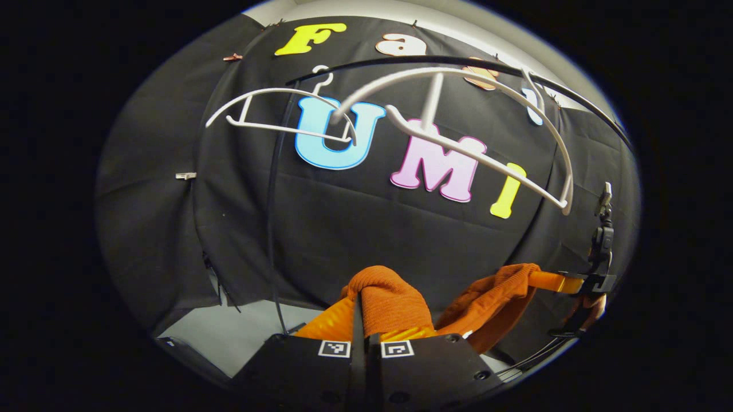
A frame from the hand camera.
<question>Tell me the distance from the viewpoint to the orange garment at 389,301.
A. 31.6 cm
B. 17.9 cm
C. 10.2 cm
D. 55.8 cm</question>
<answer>C.</answer>
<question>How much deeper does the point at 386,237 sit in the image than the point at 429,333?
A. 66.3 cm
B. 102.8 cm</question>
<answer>A.</answer>
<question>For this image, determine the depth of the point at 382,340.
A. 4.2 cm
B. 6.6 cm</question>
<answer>B.</answer>
